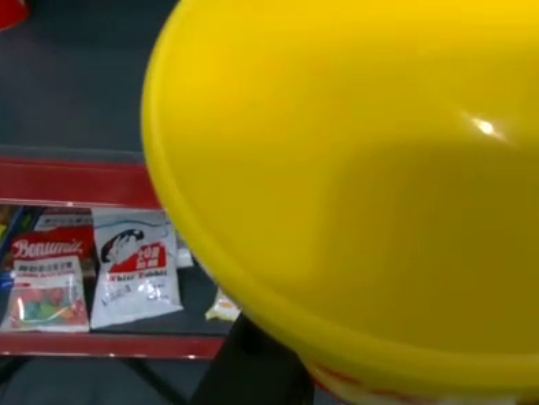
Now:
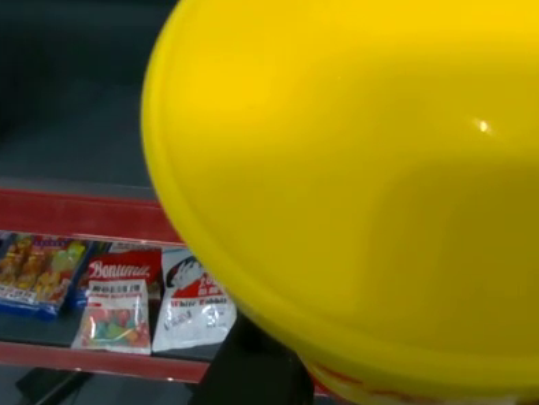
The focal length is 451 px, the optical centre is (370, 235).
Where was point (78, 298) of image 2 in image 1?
[3, 280]
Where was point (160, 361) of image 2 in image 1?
[100, 338]
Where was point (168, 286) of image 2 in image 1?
[104, 261]
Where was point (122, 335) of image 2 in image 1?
[56, 315]
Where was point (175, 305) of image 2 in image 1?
[112, 280]
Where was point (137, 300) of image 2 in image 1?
[70, 277]
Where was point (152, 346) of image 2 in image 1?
[90, 323]
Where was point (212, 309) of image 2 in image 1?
[152, 282]
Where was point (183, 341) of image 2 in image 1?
[124, 315]
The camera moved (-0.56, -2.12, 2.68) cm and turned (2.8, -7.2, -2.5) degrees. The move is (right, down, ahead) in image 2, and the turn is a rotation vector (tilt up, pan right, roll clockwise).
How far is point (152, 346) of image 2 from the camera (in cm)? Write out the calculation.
In image 1: (90, 323)
Lens distortion: small
Without the rotation = (90, 323) rotated by (-2.8, 7.2, 2.5) degrees = (157, 329)
Parallax in y = 329 − 346 = -17 px
Pixels from centre = 329 − 235 = 94 px
Depth = (focal length × move down − pixels from centre × move ahead) ÷ parallax = (451 × (-2.12) − 94 × 2.68) ÷ (-17) = (-956.12 − 251.92) ÷ (-17) = -1208.04 ÷ (-17) = 71.1 cm
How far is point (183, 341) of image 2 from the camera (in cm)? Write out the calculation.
In image 1: (124, 315)
Lens distortion: small
Without the rotation = (124, 315) rotated by (-2.8, 7.2, 2.5) degrees = (188, 324)
Parallax in y = 324 − 341 = -17 px
Pixels from centre = 324 − 235 = 89 px
Depth = (focal length × move down − pixels from centre × move ahead) ÷ parallax = (451 × (-2.12) − 89 × 2.68) ÷ (-17) = (-956.12 − 238.52) ÷ (-17) = -1194.64 ÷ (-17) = 70.3 cm
